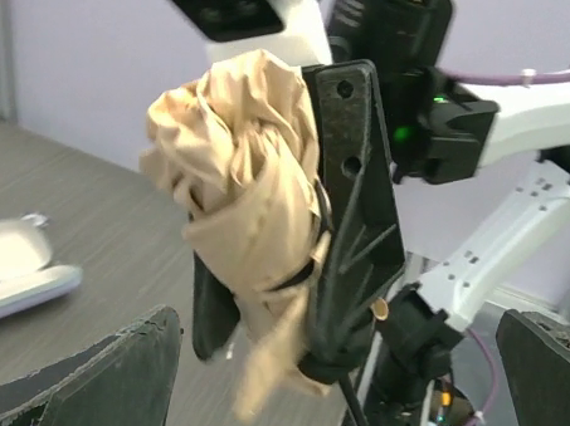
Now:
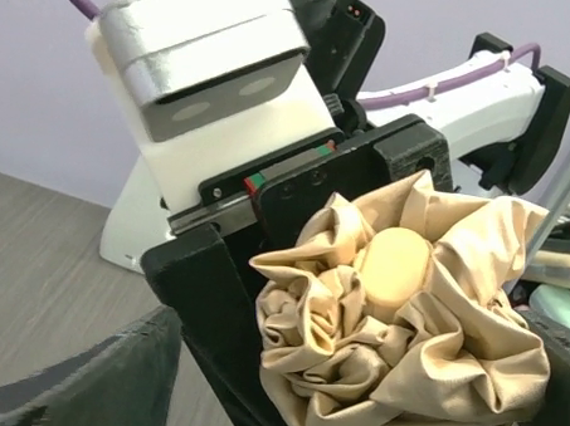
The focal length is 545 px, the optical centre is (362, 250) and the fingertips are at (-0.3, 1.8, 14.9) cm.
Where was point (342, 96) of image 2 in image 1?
[421, 63]
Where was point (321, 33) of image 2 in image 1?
[386, 18]
